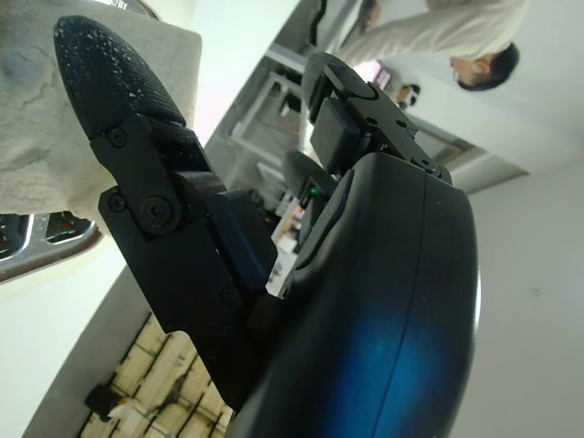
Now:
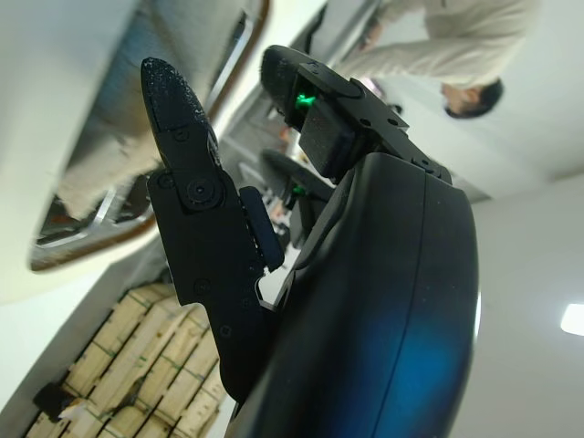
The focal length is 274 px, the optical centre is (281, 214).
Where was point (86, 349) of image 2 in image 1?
[129, 351]
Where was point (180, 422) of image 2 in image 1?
[221, 417]
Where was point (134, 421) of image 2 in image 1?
[178, 417]
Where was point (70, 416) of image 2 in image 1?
[119, 415]
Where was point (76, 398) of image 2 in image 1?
[123, 397]
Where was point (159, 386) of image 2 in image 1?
[199, 383]
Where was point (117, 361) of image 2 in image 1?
[158, 361]
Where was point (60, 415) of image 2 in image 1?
[109, 414]
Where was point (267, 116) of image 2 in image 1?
[280, 113]
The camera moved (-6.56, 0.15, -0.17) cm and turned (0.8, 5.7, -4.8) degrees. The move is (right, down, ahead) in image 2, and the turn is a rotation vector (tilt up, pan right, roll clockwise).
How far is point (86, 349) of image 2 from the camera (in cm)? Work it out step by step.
Match in image 1: (129, 351)
Lens distortion: small
Without the rotation = (129, 351) rotated by (-0.8, -5.7, 4.8) degrees = (78, 350)
Shift in x = 78 - 86 = -8 px, too small to triangulate
Depth ≈ 271.7 cm
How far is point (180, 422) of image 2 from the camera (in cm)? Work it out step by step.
Match in image 1: (221, 417)
Lens distortion: small
Without the rotation = (221, 417) rotated by (-0.8, -5.7, 4.8) degrees = (173, 422)
Shift in x = 173 - 180 = -7 px, too small to triangulate
Depth ≈ 294.6 cm
